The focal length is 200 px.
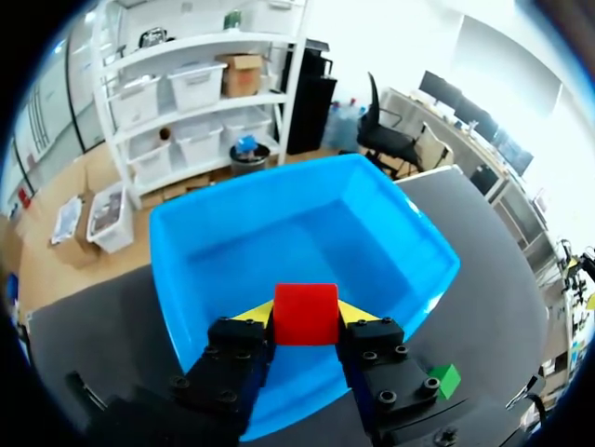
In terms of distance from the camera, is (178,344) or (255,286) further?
(255,286)

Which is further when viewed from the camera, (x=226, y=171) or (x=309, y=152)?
(x=309, y=152)

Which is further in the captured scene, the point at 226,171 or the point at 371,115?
the point at 226,171

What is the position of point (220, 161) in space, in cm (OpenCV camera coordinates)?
(-55.0, -42.9, 113.5)

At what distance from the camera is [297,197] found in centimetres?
20.6

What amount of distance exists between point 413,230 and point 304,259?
0.118 m

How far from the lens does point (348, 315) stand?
92 millimetres

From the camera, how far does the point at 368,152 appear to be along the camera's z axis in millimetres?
1648

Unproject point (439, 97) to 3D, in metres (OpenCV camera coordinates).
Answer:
(1.844, -1.804, 1.783)

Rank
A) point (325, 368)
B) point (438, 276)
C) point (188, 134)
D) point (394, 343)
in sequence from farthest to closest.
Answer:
point (188, 134)
point (438, 276)
point (325, 368)
point (394, 343)

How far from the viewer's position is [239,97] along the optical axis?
889 millimetres

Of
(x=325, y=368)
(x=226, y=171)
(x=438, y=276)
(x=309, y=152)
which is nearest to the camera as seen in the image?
(x=325, y=368)

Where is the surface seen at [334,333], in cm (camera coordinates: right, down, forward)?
(1.5, 5.5, 9.1)

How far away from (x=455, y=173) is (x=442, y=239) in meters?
0.476

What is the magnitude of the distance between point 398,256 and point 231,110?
146.5 cm

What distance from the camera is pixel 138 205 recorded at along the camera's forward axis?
97.8cm

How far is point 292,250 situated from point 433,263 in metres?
0.148

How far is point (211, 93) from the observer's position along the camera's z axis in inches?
29.09

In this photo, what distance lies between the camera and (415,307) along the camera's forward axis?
0.412 feet

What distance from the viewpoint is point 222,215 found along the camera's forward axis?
0.164 m

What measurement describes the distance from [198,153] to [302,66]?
0.964m

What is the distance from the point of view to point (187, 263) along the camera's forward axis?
164mm

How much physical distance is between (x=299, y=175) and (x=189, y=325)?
15.7 centimetres
